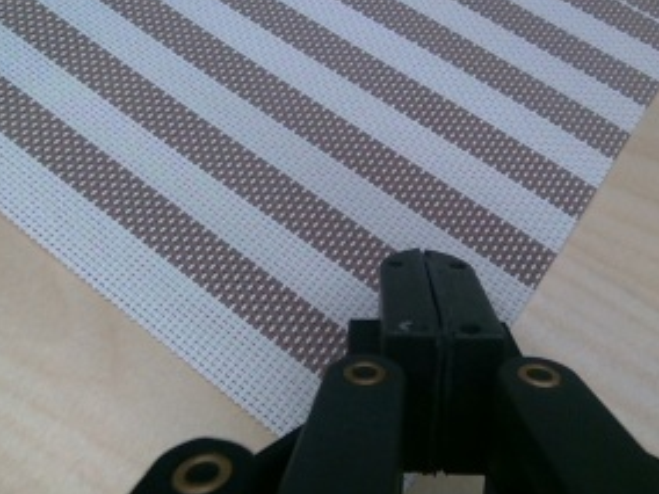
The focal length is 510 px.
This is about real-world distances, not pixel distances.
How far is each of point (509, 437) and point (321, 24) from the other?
0.423 ft

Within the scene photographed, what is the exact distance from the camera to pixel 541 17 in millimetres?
153

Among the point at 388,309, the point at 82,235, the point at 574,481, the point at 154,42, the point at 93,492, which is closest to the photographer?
the point at 574,481

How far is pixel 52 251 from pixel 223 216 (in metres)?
0.040

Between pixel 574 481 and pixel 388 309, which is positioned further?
pixel 388 309

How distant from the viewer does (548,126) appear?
13.6 cm

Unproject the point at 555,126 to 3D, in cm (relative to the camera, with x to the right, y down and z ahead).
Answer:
(6.3, -3.4, 13.6)

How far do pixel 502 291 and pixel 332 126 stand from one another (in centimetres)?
6.2

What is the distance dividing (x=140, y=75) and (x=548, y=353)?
12.8 cm

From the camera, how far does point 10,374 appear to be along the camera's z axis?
11.1 centimetres

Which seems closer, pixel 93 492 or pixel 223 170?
pixel 93 492

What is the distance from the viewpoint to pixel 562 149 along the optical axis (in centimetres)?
13.3

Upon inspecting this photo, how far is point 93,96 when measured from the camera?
140 mm

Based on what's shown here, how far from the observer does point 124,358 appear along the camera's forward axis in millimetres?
112

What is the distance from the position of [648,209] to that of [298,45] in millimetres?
107

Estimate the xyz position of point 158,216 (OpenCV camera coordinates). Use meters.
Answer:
(-0.041, -0.007, 0.126)

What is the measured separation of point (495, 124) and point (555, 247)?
0.039 metres

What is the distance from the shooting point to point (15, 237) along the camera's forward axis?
4.88 inches

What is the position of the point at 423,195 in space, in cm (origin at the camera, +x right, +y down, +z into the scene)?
(2.4, -1.3, 12.8)

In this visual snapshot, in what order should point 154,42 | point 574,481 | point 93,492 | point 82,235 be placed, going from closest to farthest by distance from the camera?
point 574,481 → point 93,492 → point 82,235 → point 154,42

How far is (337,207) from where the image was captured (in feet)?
0.415

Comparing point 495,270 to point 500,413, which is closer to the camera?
point 500,413

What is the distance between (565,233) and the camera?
12.3cm
